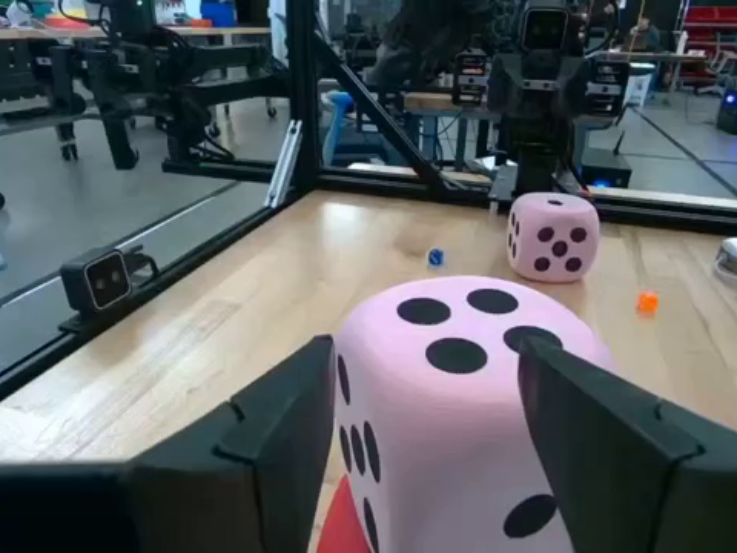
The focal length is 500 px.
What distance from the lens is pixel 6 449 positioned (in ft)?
1.041

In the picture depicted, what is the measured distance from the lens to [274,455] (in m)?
0.066

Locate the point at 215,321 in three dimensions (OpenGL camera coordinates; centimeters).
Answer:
(-13.8, -4.1, -45.7)

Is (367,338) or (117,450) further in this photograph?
(117,450)

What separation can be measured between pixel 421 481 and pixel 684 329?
0.423 m

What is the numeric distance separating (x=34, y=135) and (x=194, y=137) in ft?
16.128

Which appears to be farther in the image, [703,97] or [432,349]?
[703,97]

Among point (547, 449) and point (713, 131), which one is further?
point (713, 131)

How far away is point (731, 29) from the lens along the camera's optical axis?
4944 millimetres

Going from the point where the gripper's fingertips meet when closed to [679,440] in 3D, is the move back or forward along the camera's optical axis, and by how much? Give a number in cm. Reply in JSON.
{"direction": "back", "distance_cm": 4.8}

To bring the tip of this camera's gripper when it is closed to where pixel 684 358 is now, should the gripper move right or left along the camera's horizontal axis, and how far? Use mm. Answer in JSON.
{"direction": "right", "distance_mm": 250}

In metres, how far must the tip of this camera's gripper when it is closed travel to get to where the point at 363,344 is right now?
0.042

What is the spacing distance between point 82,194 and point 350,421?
374.3 centimetres

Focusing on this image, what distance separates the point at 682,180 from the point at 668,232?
11.620 ft

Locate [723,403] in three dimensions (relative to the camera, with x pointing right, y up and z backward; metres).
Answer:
(0.262, -0.094, -0.355)

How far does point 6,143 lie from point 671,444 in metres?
5.606

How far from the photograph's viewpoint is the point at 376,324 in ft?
0.507

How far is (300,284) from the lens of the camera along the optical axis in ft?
1.718

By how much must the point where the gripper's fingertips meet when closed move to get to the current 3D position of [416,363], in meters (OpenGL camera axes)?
(-0.001, -0.005, -0.027)

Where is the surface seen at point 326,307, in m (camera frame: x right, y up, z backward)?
(-0.040, -0.030, -0.480)

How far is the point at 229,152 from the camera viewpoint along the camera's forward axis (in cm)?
92.3

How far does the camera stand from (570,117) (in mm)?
525

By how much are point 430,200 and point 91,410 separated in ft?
1.815

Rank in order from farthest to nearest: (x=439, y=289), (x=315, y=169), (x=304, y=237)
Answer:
(x=315, y=169), (x=304, y=237), (x=439, y=289)

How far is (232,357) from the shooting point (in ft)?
1.337

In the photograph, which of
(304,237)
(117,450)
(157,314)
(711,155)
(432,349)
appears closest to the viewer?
(432,349)

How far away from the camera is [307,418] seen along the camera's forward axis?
0.268ft
